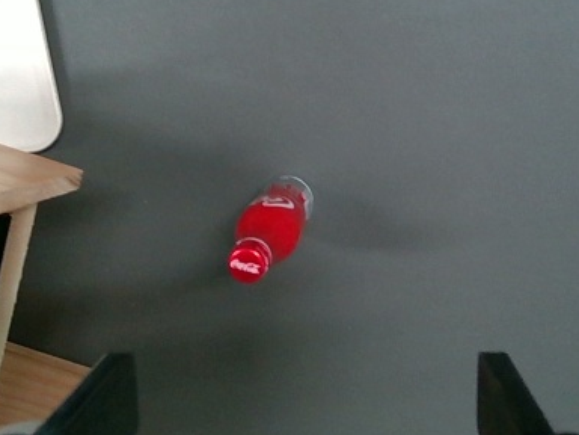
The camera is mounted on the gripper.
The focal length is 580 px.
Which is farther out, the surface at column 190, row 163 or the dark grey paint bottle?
I can't find the dark grey paint bottle in this picture.
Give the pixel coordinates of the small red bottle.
column 267, row 233
